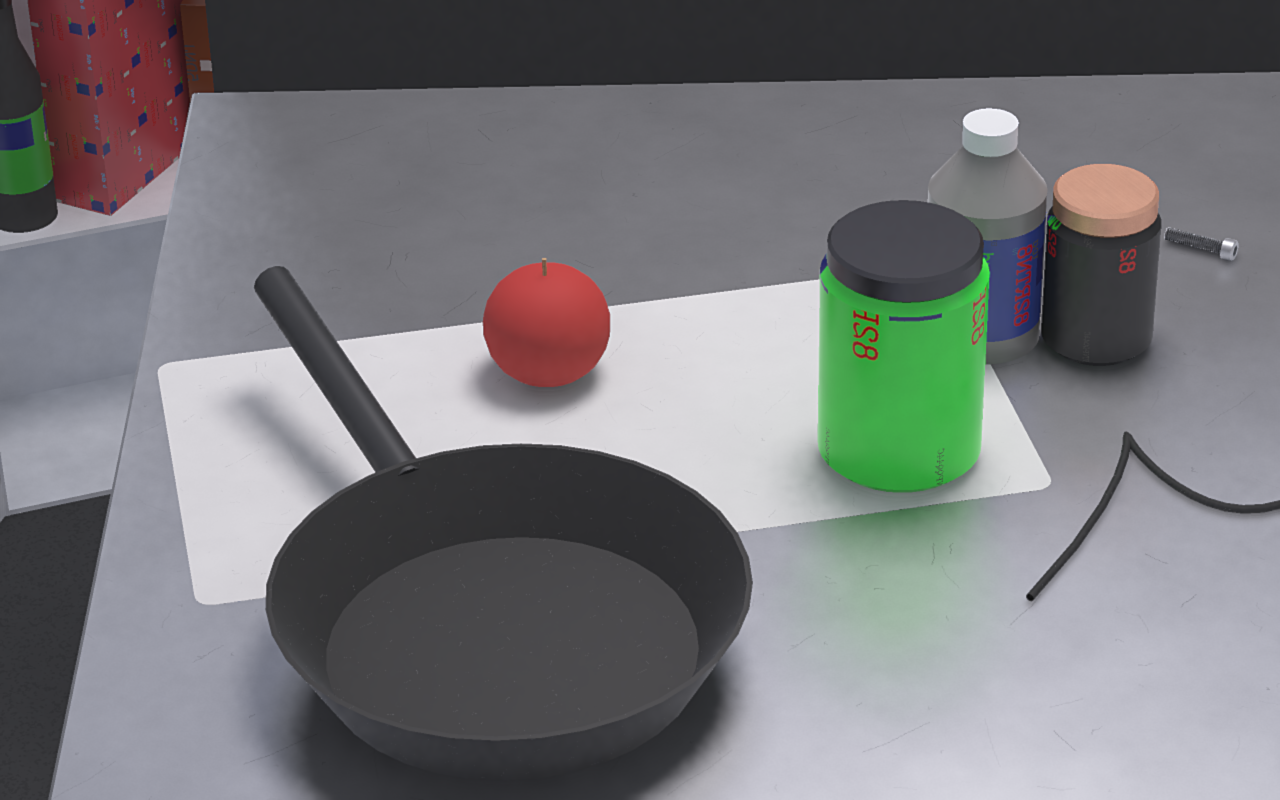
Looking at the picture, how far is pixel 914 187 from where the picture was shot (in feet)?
6.86

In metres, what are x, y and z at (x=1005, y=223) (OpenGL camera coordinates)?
(0.199, 0.096, -1.878)

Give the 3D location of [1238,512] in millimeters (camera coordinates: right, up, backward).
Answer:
(314, -59, -1808)

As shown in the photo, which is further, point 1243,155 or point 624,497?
point 1243,155

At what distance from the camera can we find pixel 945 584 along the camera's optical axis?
1.76 m

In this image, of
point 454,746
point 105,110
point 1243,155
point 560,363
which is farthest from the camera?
point 105,110

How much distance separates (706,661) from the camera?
1685 mm

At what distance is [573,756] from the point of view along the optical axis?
5.343 ft

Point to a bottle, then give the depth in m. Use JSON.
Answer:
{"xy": [1004, 224], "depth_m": 1.879}

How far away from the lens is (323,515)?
1.75m

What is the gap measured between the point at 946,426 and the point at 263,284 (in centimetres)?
38.2

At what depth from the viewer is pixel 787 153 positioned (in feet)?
6.98

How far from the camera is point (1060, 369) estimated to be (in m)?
1.92

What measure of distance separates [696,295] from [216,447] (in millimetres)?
301

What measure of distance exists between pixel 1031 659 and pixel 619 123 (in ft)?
1.90

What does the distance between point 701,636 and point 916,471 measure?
6.68 inches

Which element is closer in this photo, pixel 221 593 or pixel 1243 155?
pixel 221 593

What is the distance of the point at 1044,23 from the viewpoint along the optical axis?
237.0 cm

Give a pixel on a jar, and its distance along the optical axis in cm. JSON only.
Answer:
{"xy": [1101, 264], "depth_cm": 188.2}
